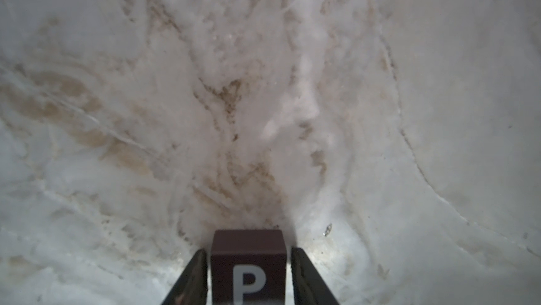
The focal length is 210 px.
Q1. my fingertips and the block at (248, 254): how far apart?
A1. 2.0 cm

